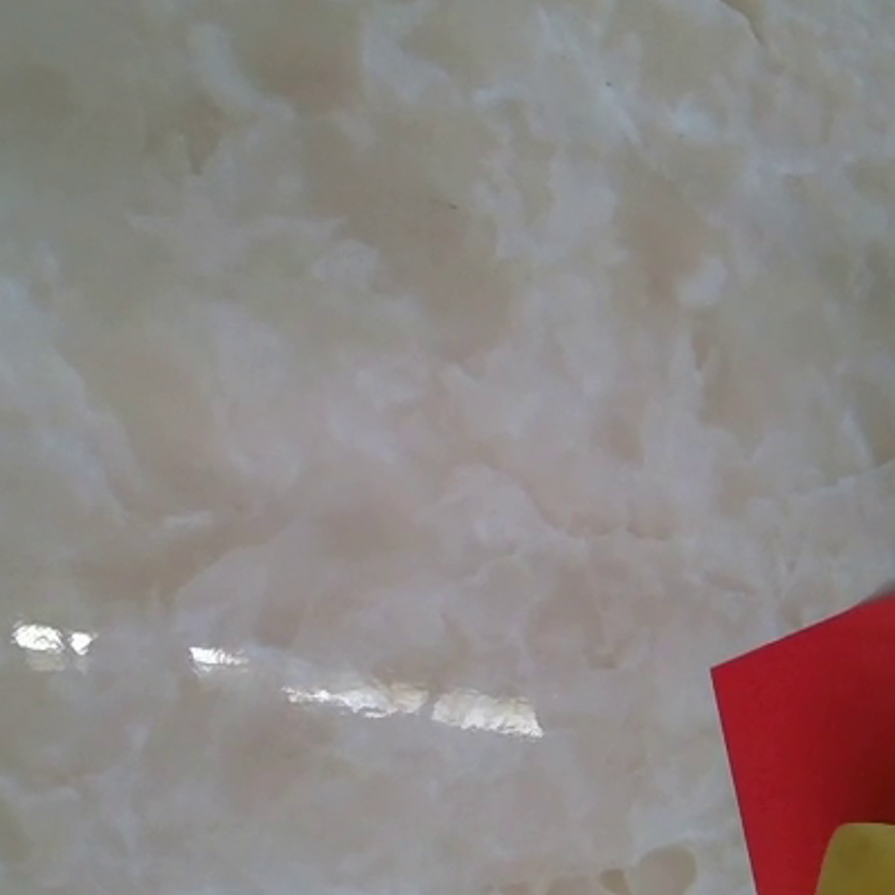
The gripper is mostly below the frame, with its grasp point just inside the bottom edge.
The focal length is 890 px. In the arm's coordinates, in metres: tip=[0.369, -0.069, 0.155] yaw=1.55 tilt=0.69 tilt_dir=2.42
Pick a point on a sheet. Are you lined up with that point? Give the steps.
Sheet: pixel (884, 713)
Where the gripper would land, going straight down: (113, 704)
Gap right in the image ≈ 0.286 m
Gap up in the image ≈ -0.019 m
Image right, in the arm's axes = (cos(yaw), sin(yaw)) = (cos(1.55), sin(1.55)) = (0.021, 1.000)
Image up, in the arm's axes = (-sin(yaw), cos(yaw)) = (-1.000, 0.021)
Move = gap right * image right + gap up * image up = 0.286 * (0.021, 1.000) + (-0.019) * (-1.000, 0.021) = (0.025, 0.286) m
Goal = tip + move = (0.369, -0.069) + (0.025, 0.286) = (0.394, 0.217) m
Distance to move = sqrt(0.025^2 + 0.286^2) = 0.287 m
Lined up (within 0.02 m)? 0.287 >= 0.02, so no
